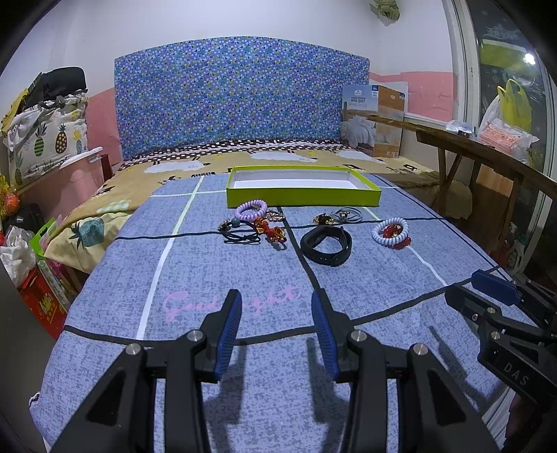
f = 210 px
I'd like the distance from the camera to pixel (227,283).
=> about 20.0 cm
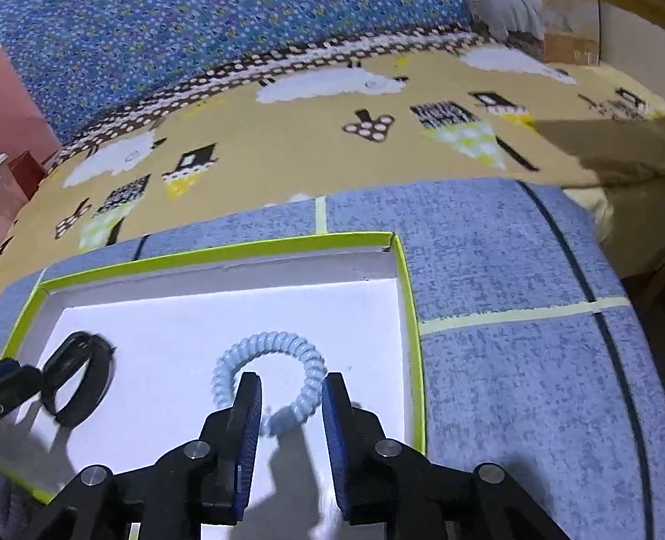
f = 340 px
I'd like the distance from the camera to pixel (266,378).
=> about 15.8 cm
